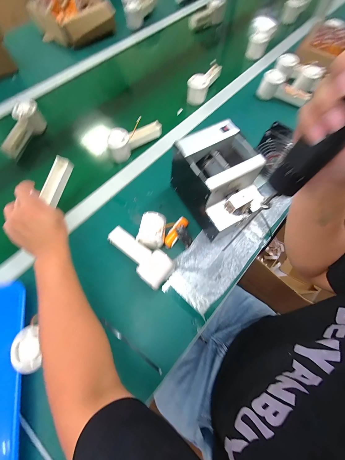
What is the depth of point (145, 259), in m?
0.39
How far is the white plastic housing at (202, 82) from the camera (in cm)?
63.6
